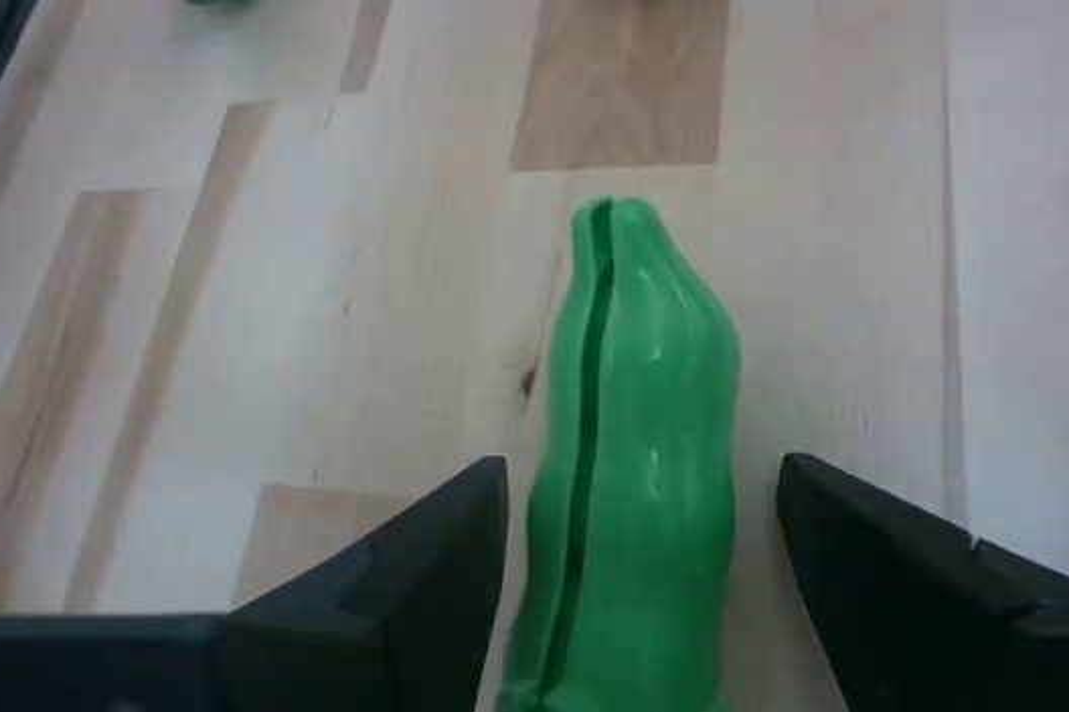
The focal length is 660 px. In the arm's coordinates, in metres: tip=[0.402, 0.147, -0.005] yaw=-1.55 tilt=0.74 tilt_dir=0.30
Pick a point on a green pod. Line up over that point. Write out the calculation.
Green pod: at (630, 437)
Going straight down, the gripper lands at: (650, 480)
Error right in the picture ≈ 0.000 m
Error up in the picture ≈ 0.003 m
Picture right, in the arm's axes = (cos(yaw), sin(yaw)) = (cos(-1.55), sin(-1.55)) = (0.021, -1.000)
Picture up, in the arm's axes = (-sin(yaw), cos(yaw)) = (1.000, 0.021)
Move = error right * picture right + error up * picture up = 0.000 * (0.021, -1.000) + 0.003 * (1.000, 0.021) = (0.003, 0.000) m
New position = tip + move = (0.402, 0.147) + (0.003, 0.000) = (0.405, 0.147) m
Length of the move = sqrt(0.003^2 + 0.000^2) = 0.003 m
Lined up to begin with (within 0.02 m)? 0.003 < 0.02, so yes
